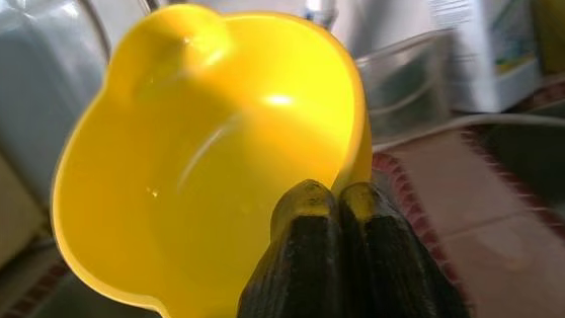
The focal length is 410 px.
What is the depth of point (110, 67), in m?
0.171
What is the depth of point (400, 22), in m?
0.485
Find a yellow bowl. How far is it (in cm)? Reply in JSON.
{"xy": [218, 111], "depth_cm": 19.5}
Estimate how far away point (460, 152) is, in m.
0.379
